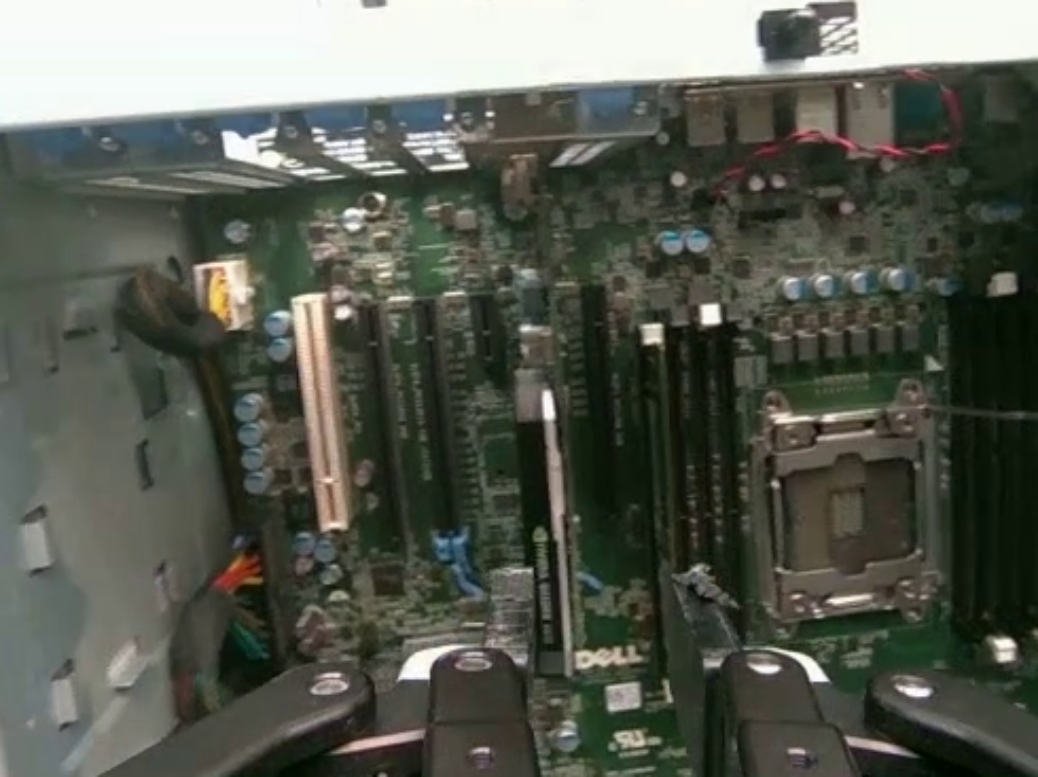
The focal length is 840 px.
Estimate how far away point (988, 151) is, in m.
0.318
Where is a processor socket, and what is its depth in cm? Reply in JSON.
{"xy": [844, 483], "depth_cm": 32.9}
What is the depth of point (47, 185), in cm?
19.8
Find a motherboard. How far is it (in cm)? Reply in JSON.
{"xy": [717, 350], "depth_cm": 31.5}
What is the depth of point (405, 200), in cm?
30.2
